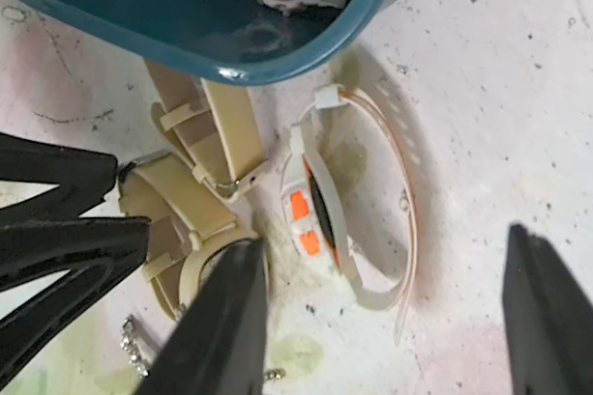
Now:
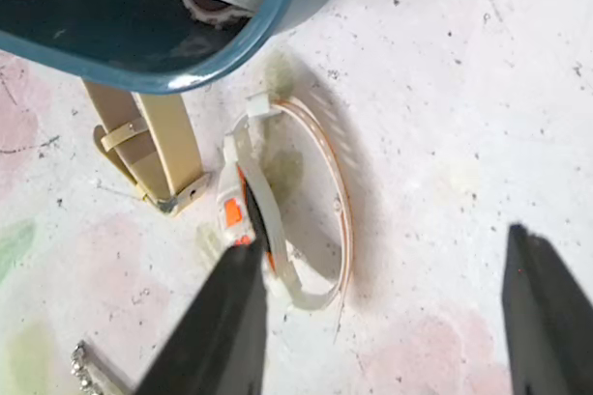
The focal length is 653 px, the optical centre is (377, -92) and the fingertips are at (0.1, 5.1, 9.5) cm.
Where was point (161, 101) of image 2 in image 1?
[227, 87]
